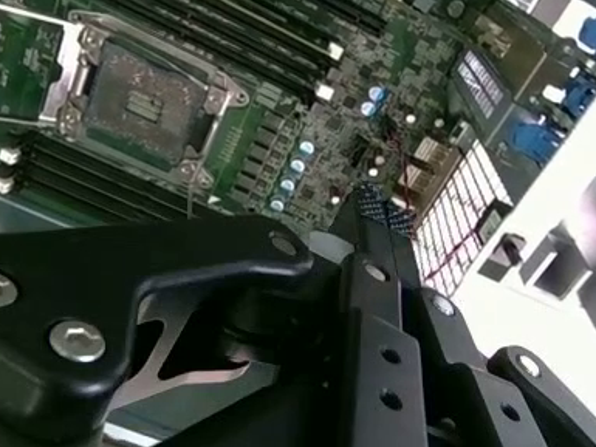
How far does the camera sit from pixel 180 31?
335 millimetres

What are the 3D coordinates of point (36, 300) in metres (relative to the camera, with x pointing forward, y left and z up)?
(0.077, 0.033, -0.010)

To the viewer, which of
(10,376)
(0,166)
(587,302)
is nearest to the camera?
(10,376)

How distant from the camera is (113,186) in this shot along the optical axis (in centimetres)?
37.8

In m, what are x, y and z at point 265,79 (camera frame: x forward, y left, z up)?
(0.343, 0.017, 0.078)

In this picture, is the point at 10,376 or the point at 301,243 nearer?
the point at 10,376

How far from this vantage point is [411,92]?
1.119 feet

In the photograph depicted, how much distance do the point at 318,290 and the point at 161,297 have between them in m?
0.033

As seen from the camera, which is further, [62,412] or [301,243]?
[301,243]

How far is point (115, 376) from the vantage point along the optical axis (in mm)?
72

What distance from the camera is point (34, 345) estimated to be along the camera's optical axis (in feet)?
0.231

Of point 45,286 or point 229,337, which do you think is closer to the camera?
point 45,286

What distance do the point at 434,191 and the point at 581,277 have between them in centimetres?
11.0

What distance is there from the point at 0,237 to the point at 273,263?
42 mm

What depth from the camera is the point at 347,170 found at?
36.5 centimetres

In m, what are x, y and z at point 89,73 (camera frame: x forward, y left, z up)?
(0.344, 0.113, 0.081)

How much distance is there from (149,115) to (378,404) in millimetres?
306

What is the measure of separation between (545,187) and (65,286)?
0.544ft

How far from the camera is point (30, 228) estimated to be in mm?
373

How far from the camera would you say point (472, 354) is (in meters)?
0.111

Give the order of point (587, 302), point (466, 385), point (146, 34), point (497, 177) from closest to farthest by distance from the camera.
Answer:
1. point (466, 385)
2. point (497, 177)
3. point (146, 34)
4. point (587, 302)

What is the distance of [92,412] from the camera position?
7.1 cm

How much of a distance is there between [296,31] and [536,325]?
0.264 meters
